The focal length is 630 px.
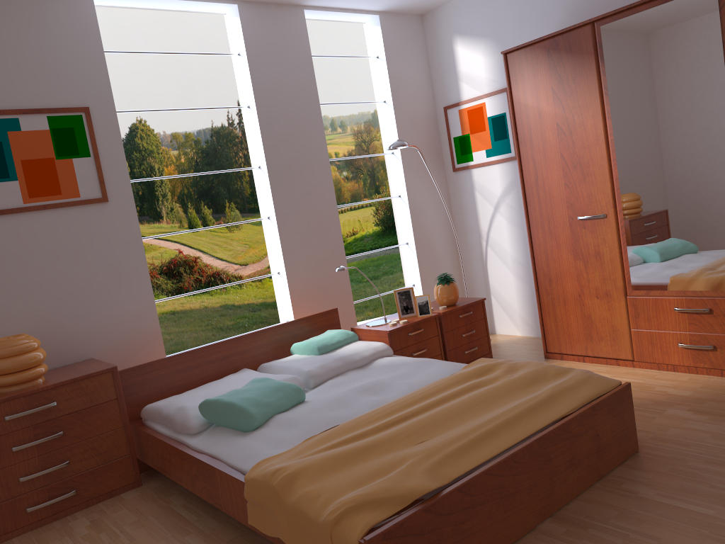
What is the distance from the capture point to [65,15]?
3.34m

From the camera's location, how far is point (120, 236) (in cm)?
349

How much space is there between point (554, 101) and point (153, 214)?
3.67 metres

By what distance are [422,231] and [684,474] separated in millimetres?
2886

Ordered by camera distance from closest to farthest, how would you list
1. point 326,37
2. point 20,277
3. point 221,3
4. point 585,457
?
point 585,457 < point 20,277 < point 221,3 < point 326,37

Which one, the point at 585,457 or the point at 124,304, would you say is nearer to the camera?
the point at 585,457

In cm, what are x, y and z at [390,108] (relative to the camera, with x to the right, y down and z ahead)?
(21, -125, 480)

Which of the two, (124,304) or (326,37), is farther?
(326,37)

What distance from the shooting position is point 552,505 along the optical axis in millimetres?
2236

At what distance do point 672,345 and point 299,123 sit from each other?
2676 mm

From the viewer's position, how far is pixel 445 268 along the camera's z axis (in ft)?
16.7

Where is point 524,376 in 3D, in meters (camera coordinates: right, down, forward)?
(0.70, 0.45, 2.73)

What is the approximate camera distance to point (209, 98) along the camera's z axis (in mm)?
6004

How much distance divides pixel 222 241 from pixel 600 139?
147 inches

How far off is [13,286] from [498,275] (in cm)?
331

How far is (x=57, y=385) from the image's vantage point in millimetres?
2900

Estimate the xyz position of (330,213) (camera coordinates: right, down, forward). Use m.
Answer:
(-0.23, -0.41, 4.39)

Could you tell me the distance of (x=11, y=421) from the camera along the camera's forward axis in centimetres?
279

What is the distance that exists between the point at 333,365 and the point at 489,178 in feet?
7.12

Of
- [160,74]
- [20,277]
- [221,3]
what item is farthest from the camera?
[160,74]

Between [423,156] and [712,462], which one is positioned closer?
[712,462]

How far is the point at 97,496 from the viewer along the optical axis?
3.01 meters

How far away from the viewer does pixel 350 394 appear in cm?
297
